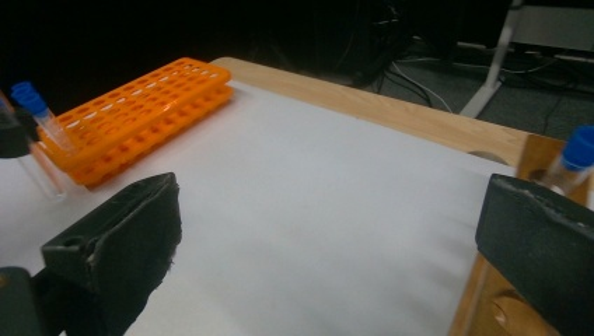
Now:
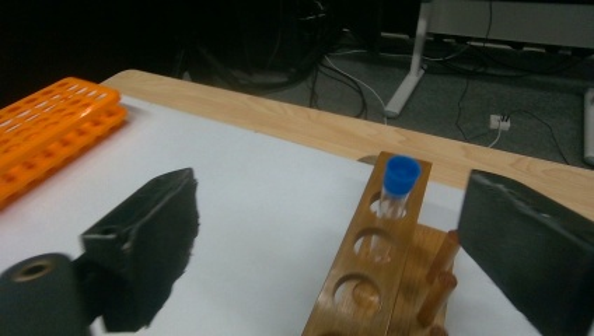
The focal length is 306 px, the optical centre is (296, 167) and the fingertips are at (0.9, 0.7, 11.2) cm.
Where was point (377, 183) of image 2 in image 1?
[533, 161]
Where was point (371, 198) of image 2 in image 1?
[531, 175]
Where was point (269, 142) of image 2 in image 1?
[373, 128]
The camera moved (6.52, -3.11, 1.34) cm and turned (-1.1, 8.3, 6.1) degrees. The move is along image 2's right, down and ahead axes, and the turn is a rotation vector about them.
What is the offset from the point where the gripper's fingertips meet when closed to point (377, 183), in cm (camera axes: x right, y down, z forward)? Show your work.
Same point in image 1: (533, 161)
Lens distortion: small
With the camera's turn undone = (533, 161) rotated by (1.1, -8.3, -6.1) degrees = (467, 135)
Disparity in x = 467 - 377 = 90 px
Pixels from centre = 467 - 296 = 171 px
Depth = (focal length × move right - pixels from centre × move ahead) / disparity = (306 × 6.52 - 171 × 1.34) / 90 = (1995.12 - 229.14) / 90 = 1765.98 / 90 = 19.6 cm
Right of the camera = (x - centre x) × depth / focal length = (377 - 296) × 19.6 / 306 = 5.2 cm
Down from the camera = (y - centre y) × depth / focal length = (183 - 167) × 19.6 / 306 = 1.0 cm
Offset = (right, down, depth) - fingertips = (5.2, 1.0, 19.6) - (0.9, 0.7, 11.2) = (4.3, 0.3, 8.4) cm
Would the fingertips close on that exact spot? no
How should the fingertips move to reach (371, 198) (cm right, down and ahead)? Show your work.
Same point in image 1: (531, 175)
Lens distortion: small
With the camera's turn undone = (531, 175) rotated by (1.1, -8.3, -6.1) degrees = (467, 148)
Disparity in x = 467 - 371 = 96 px
Pixels from centre = 467 - 296 = 171 px
Depth = (focal length × move right - pixels from centre × move ahead) / disparity = (306 × 6.52 - 171 × 1.34) / 96 = (1995.12 - 229.14) / 96 = 1765.98 / 96 = 18.4 cm
Right of the camera = (x - centre x) × depth / focal length = (371 - 296) × 18.4 / 306 = 4.5 cm
Down from the camera = (y - centre y) × depth / focal length = (198 - 167) × 18.4 / 306 = 1.9 cm
Offset = (right, down, depth) - fingertips = (4.5, 1.9, 18.4) - (0.9, 0.7, 11.2) = (3.6, 1.2, 7.2) cm
Would the fingertips close on that exact spot? no
